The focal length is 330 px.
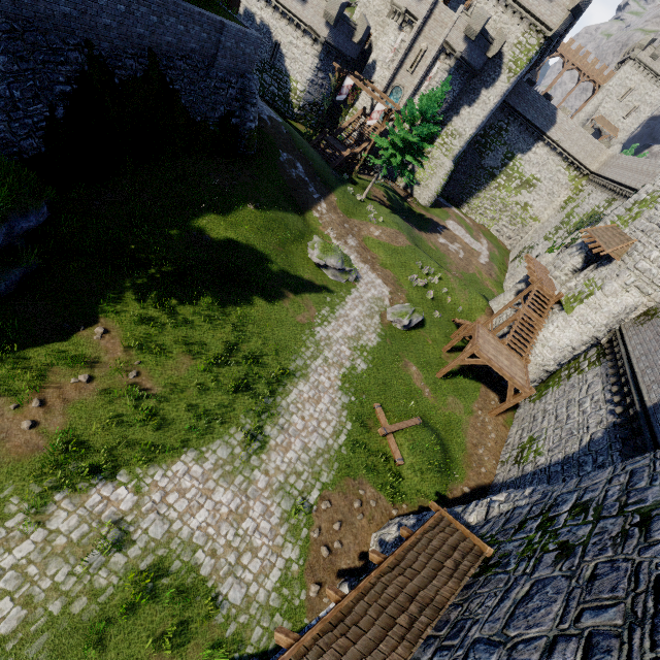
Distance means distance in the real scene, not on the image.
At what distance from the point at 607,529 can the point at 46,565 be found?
11.4m

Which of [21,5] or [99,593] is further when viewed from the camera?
[21,5]

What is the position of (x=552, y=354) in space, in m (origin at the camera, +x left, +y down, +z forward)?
(-13.98, 1.52, 20.77)

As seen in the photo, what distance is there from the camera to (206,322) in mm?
14117

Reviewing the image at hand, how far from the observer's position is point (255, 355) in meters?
14.5

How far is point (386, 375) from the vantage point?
59.6ft

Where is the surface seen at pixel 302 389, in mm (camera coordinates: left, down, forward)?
(1210, 2627, 14617)

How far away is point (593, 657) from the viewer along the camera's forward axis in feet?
10.9

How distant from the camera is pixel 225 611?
8.64 m

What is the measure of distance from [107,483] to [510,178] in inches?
2194

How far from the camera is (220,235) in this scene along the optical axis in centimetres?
1714

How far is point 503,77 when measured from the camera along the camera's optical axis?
36.1m

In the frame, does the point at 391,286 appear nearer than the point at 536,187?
Yes

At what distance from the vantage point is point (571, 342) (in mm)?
20141

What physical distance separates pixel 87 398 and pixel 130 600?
5573mm

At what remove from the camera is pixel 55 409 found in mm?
9500

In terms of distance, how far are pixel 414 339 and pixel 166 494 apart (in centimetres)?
1669

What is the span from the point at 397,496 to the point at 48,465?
11.7 metres

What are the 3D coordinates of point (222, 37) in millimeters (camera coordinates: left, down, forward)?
(5465, -14826, 16734)

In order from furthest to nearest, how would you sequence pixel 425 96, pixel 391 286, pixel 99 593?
pixel 425 96 > pixel 391 286 > pixel 99 593

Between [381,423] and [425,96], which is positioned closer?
[381,423]

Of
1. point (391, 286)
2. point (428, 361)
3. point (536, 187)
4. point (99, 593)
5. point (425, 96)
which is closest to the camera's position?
point (99, 593)

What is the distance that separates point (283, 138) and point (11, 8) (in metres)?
18.5
